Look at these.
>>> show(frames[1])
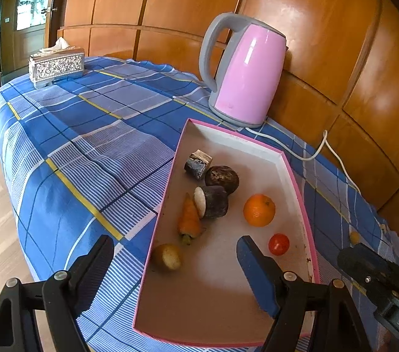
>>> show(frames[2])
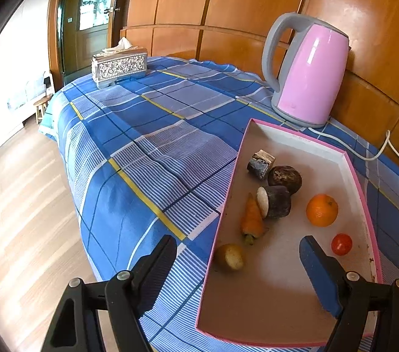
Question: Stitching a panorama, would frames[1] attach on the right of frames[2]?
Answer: yes

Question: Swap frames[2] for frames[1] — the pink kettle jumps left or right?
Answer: left

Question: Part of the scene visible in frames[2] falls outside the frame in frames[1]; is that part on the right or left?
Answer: left

